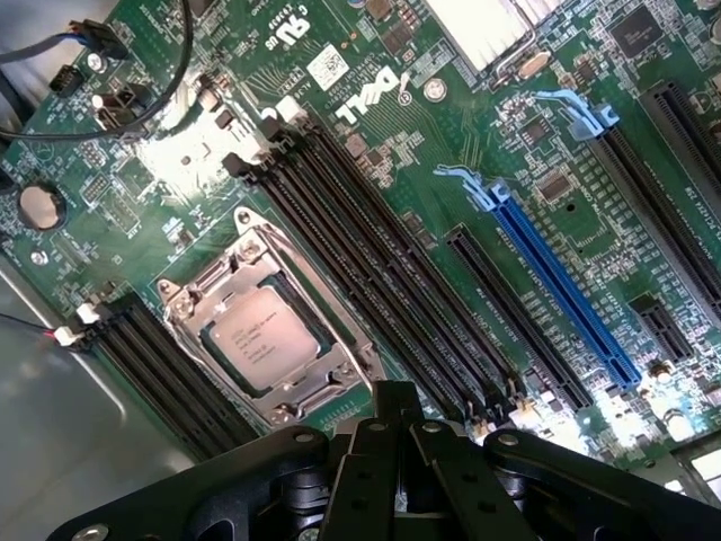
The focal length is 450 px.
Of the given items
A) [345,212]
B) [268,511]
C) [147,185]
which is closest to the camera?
[268,511]

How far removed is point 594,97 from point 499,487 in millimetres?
138

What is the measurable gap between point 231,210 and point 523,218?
12.1 cm

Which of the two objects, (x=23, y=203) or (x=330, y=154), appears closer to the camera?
(x=330, y=154)

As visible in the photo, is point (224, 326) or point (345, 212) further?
point (224, 326)

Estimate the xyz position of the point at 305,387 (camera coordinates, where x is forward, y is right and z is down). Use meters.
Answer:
(0.206, -0.025, 0.052)

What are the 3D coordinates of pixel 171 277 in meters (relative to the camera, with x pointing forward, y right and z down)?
(0.211, -0.090, 0.001)

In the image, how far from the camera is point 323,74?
170 millimetres

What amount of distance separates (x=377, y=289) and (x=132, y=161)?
124mm

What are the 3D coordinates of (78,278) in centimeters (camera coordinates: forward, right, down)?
(22.2, -14.2, 0.2)

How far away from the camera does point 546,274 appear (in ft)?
0.543

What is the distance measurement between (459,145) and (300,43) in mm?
72

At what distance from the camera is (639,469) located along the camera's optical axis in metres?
0.192

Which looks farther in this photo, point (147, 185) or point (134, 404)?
point (134, 404)

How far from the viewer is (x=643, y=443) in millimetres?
189

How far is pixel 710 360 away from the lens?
0.570 ft

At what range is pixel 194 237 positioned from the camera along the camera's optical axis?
0.202 metres

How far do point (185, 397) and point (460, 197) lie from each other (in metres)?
0.169

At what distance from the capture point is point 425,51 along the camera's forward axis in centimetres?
16.1

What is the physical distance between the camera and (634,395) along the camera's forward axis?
18.3 centimetres

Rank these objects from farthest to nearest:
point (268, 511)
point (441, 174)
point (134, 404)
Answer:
1. point (134, 404)
2. point (441, 174)
3. point (268, 511)

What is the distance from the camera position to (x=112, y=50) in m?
0.176

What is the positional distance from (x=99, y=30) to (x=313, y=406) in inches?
7.18
